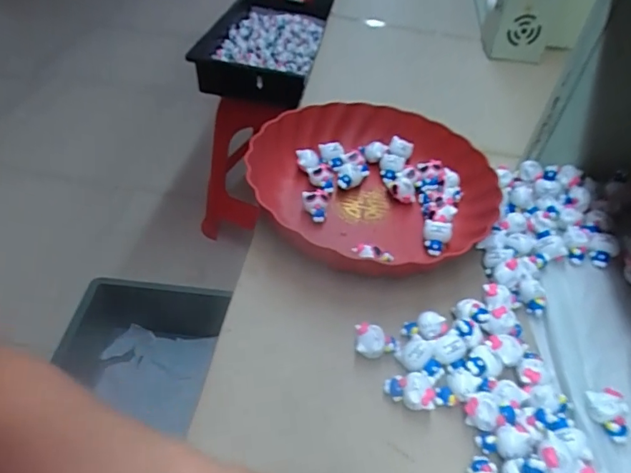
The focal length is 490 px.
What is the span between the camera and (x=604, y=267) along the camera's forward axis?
0.45 m

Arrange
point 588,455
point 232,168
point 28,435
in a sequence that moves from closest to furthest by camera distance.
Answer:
point 28,435
point 588,455
point 232,168

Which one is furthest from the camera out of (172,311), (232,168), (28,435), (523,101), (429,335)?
(232,168)

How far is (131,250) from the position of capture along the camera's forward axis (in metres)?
1.72

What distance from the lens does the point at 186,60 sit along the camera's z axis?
1039mm

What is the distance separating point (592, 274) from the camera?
1.475 ft

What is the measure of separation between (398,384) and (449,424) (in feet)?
0.15

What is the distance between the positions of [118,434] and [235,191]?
118.5 centimetres

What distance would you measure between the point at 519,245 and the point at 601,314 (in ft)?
0.30

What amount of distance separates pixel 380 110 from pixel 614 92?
235mm

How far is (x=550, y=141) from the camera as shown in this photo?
51.1cm

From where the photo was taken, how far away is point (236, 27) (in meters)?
1.21

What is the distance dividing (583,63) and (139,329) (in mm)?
1046

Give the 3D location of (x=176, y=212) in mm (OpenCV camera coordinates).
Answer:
(-437, -75, 1556)

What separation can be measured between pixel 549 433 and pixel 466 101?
75.1cm

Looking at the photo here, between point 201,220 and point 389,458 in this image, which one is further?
point 201,220

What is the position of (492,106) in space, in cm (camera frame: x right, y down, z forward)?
(33.0, -24.2, 92.1)

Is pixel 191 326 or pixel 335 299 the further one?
pixel 191 326

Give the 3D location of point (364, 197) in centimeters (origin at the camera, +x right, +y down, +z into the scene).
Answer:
(5.2, -4.1, 52.1)

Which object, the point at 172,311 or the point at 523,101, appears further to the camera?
the point at 172,311

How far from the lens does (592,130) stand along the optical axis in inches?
19.52

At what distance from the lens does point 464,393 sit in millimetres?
352

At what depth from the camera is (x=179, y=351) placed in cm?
118.0
